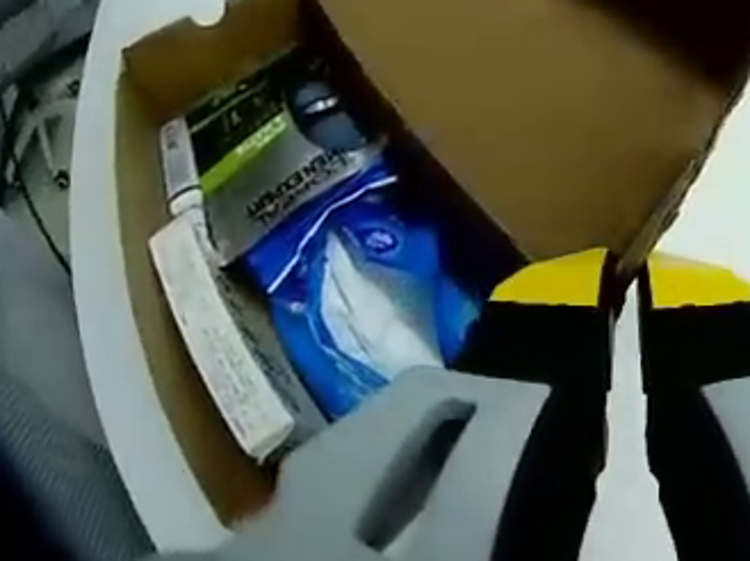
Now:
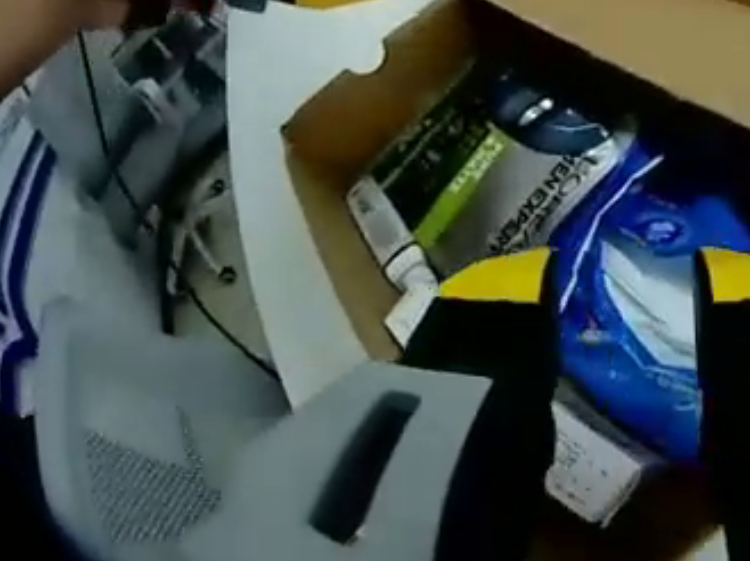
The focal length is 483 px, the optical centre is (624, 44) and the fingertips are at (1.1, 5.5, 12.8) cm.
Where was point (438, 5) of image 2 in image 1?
out of view
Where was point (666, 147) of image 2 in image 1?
[401, 170]
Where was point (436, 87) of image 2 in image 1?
[258, 58]
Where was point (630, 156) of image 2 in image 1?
[372, 168]
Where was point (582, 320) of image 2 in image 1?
[297, 292]
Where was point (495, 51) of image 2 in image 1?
[313, 42]
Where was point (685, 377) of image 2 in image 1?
[354, 366]
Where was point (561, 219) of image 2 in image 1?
[302, 203]
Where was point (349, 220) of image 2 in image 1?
[156, 151]
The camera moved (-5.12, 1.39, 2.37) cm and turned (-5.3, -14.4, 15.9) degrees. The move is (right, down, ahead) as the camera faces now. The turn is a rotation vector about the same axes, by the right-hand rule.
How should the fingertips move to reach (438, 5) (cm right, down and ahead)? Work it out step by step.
Same point in image 1: out of view, so can't triangulate
Estimated depth ≈ 29.4 cm
Right of the camera ≈ -12.0 cm
Down from the camera ≈ -2.5 cm
Offset = (right, down, depth) − fingertips = (-12.0, -2.5, 29.4) − (1.1, 5.5, 12.8) = (-13.1, -8.0, 16.6) cm
Would closing now pinch that exact spot? no
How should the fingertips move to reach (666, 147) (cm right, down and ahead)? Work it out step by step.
Same point in image 1: (401, 170)
Lens distortion: too large to triangulate
Estimated depth ≈ 20.9 cm
Right of the camera = (x − centre x) × depth / focal length = (666 − 624) × 20.9 / 483 = 1.8 cm
Down from the camera = (y − centre y) × depth / focal length = (147 − 44) × 20.9 / 483 = 4.5 cm
Offset = (right, down, depth) − fingertips = (1.8, 4.5, 20.9) − (1.1, 5.5, 12.8) = (0.7, -1.0, 8.1) cm
Would closing now pinch that exact spot? no
